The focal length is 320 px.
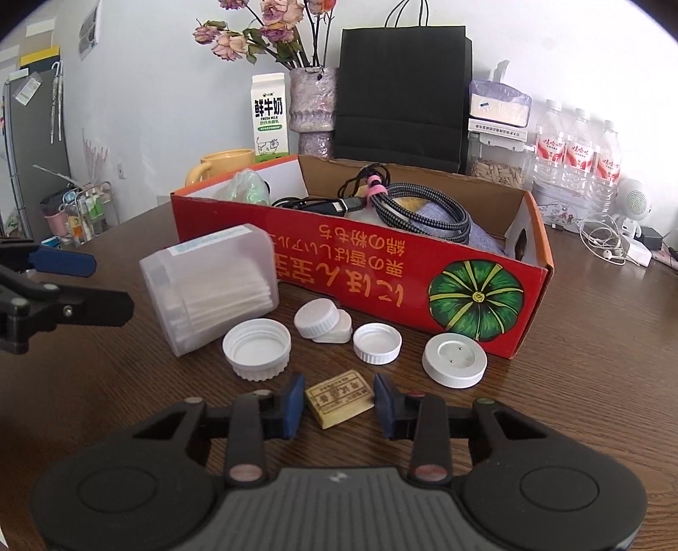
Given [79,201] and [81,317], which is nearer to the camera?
[81,317]

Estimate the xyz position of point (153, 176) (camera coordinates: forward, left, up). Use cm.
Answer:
(110.5, 80.6, 56.1)

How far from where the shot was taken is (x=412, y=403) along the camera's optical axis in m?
0.099

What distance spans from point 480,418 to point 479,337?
4.81 inches

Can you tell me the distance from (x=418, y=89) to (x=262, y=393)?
1.822ft

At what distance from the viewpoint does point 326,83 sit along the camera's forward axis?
1.689ft

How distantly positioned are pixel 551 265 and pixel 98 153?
6.846 feet

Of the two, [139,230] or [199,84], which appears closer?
[139,230]

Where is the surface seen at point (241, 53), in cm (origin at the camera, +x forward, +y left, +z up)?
(47.2, 20.4, 52.1)

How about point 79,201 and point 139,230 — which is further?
point 79,201

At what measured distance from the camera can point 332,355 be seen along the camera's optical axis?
0.192m

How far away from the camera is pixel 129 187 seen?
4.106 feet

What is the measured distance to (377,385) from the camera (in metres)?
0.126

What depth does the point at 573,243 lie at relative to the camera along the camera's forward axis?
1.219 feet

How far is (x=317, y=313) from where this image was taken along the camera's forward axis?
0.658 feet

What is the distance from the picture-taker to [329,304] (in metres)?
0.202

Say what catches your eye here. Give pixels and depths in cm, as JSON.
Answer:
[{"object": "small tan block", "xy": [340, 397], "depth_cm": 15.2}, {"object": "table", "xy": [593, 360], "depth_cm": 18.0}]

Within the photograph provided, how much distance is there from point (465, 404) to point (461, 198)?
275mm
